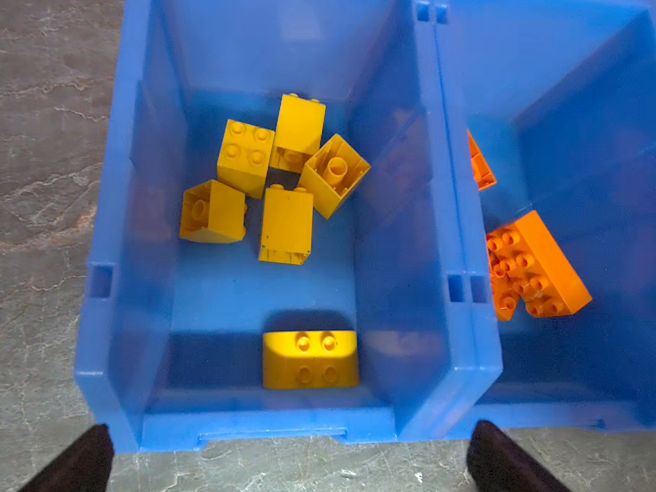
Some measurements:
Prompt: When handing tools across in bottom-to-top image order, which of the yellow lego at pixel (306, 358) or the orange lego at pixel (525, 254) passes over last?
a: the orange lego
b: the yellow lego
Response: a

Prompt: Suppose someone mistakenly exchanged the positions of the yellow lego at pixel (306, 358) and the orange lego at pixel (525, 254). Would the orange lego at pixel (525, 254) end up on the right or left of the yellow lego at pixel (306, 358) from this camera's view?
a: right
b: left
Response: b

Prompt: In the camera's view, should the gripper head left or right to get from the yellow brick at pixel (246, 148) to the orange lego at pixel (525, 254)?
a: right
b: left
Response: a

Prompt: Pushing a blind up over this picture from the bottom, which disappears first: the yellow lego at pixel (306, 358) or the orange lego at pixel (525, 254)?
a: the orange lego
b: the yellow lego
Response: b

